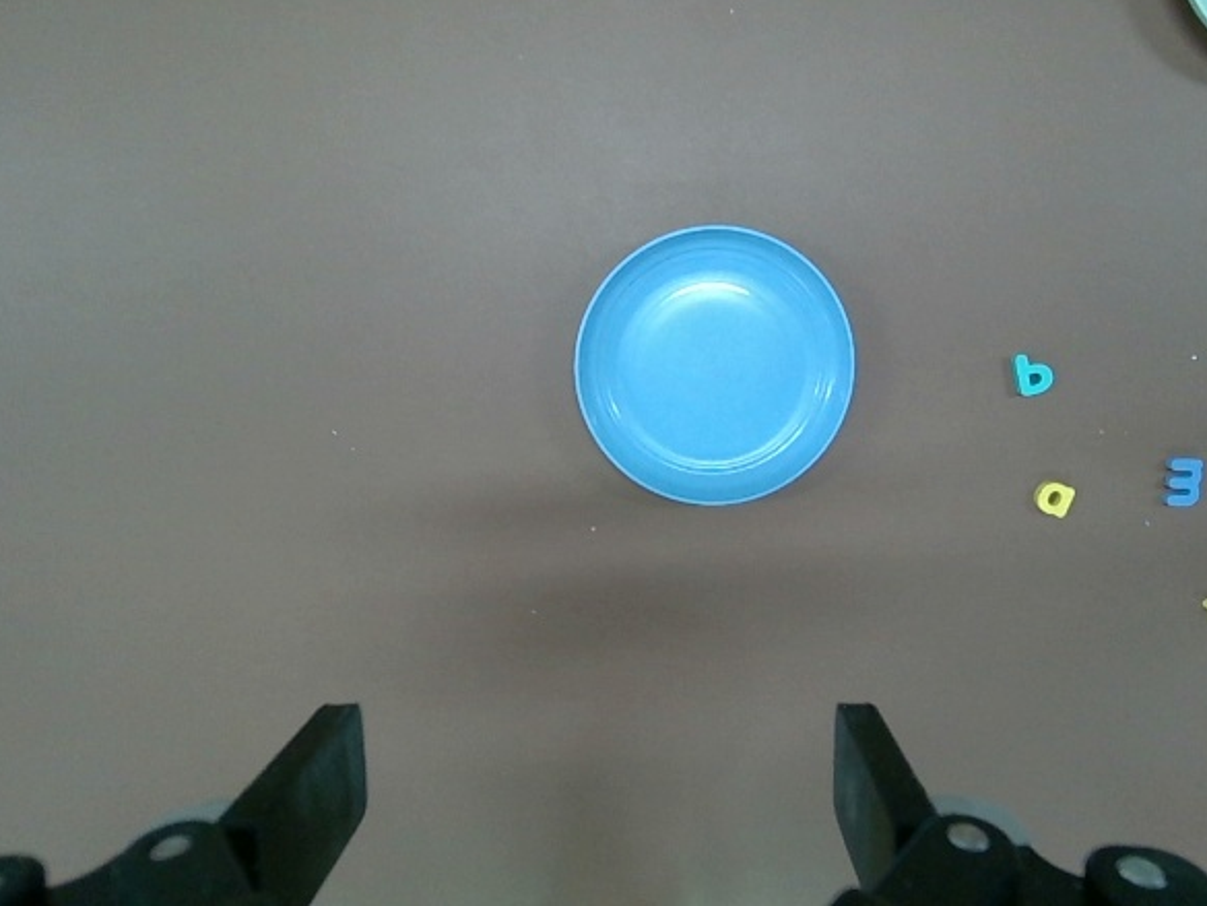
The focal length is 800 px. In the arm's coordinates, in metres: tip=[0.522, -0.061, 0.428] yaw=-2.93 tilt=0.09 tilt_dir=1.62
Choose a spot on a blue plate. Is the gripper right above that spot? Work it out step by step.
Blue plate: at (712, 370)
Going straight down, the gripper lands at: (646, 401)
Offset right in the image ≈ 0.047 m
Offset up in the image ≈ 0.021 m
Image right, in the arm's axes = (cos(yaw), sin(yaw)) = (cos(-2.93), sin(-2.93)) = (-0.978, -0.210)
Image up, in the arm's axes = (-sin(yaw), cos(yaw)) = (0.210, -0.978)
Move = offset right × image right + offset up × image up = 0.047 × (-0.978, -0.210) + 0.021 × (0.210, -0.978) = (-0.042, -0.030) m
Goal = tip + move = (0.522, -0.061) + (-0.042, -0.030) = (0.480, -0.091) m
Length of the move = √((-0.042)² + (-0.030)²) = 0.052 m
Lined up (within 0.02 m)? 0.052 ≥ 0.02, so no
